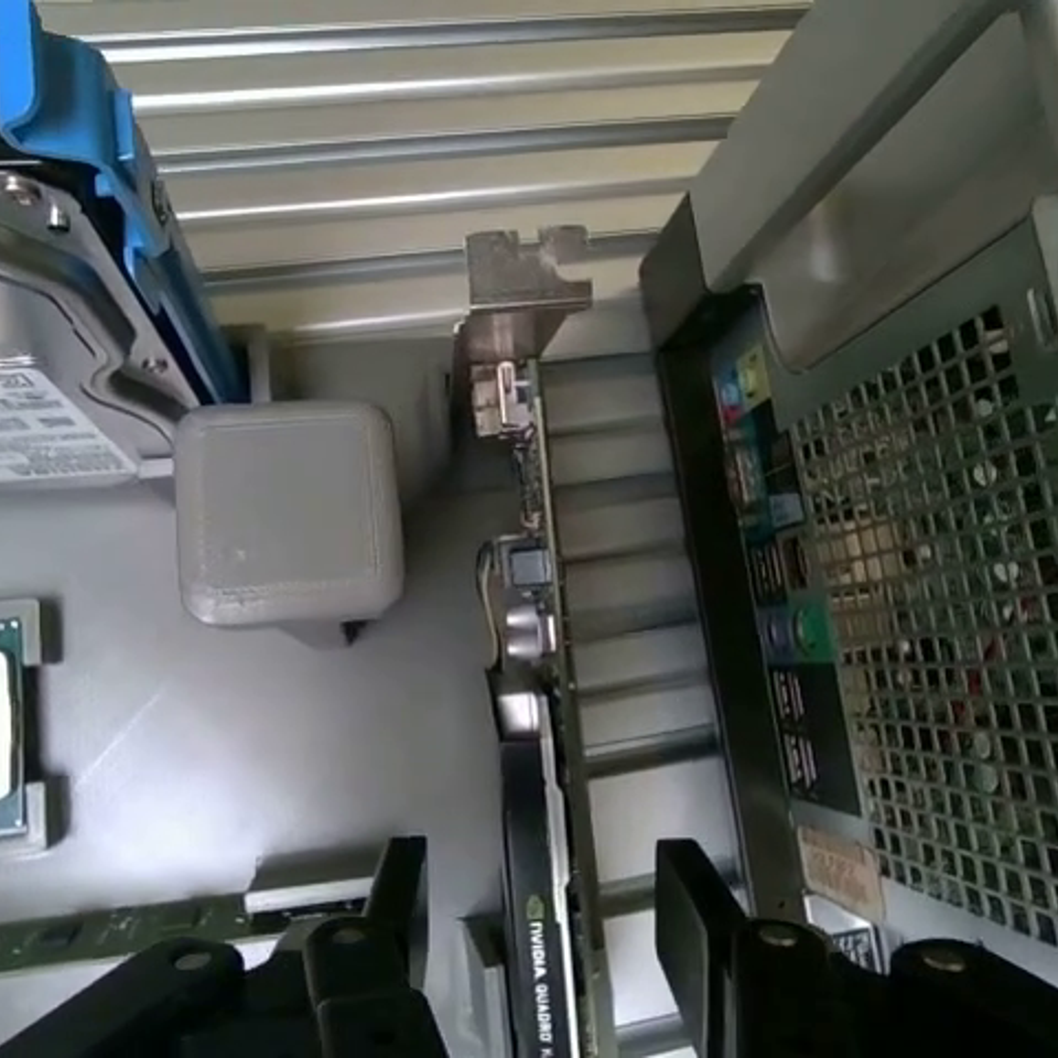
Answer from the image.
Operator: Determine the distance from the grey block at (285, 516) to the bracket at (516, 285).
A. 3.5 in B. 2.0 in C. 6.1 in D. 1.2 in
Robot: B.
Operator: Between the graphics card and the bracket, which is further from where the shot was taken?
A. the bracket B. the graphics card
Robot: B.
Operator: I'd like to know which is nearer the camera: the computer case or the grey block.
A. the computer case B. the grey block
Robot: B.
Operator: Estimate the grey block's real width, not how big it looks in the image.
A. 2.3 in B. 1.1 in
Robot: B.
